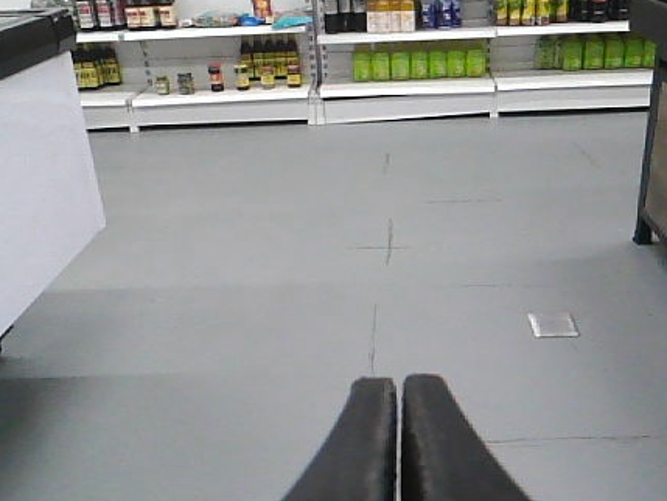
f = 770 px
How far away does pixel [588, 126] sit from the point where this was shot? About 3.67 m.
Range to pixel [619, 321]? About 1.99 m.
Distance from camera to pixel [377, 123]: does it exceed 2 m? Yes.
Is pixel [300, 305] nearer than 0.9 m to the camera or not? No.
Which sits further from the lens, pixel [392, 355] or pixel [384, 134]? Pixel [384, 134].
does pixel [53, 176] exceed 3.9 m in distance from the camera No.
